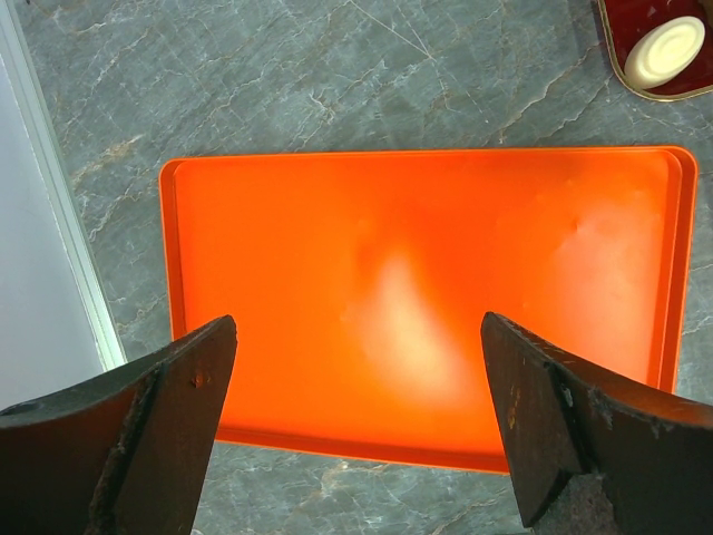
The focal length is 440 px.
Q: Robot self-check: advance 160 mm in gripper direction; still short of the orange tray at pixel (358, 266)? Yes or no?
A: no
